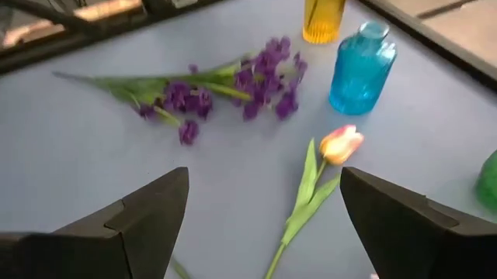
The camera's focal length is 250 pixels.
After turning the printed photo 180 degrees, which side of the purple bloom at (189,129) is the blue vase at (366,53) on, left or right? left
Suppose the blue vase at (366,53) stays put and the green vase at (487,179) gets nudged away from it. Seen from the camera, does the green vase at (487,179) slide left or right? right
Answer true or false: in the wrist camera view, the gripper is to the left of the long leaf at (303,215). true
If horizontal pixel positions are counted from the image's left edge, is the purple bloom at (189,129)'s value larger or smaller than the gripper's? smaller
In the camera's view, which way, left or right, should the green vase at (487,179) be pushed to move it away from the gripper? right
